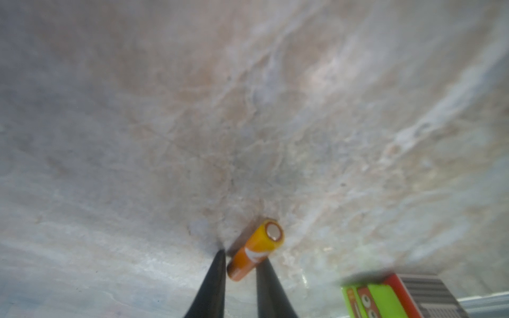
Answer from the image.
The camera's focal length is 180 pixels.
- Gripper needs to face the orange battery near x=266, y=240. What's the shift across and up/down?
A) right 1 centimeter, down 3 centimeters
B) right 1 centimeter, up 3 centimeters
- B
